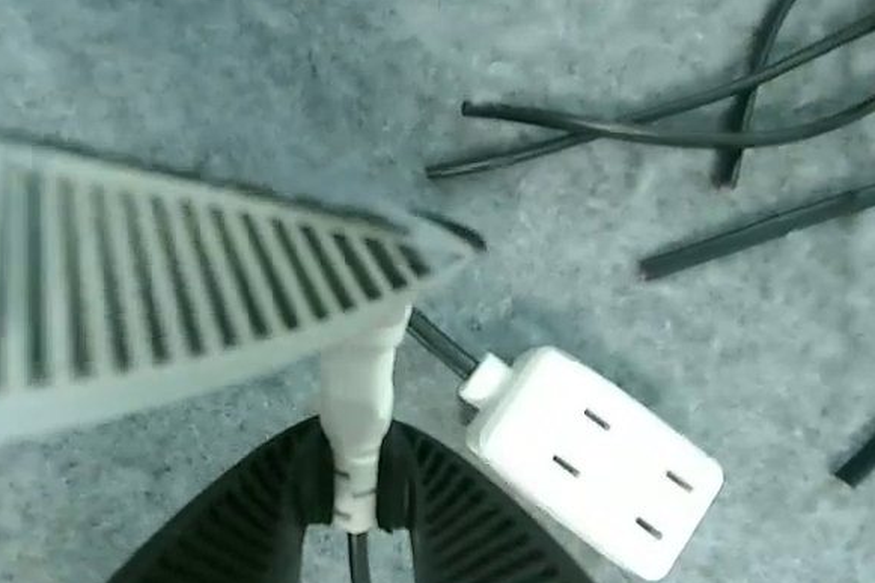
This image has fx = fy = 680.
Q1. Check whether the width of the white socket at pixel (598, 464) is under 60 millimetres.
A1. Yes

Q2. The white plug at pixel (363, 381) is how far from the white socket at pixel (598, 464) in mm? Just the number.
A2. 69

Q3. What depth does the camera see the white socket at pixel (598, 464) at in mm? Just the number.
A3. 139

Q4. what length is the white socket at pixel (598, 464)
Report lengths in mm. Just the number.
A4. 50

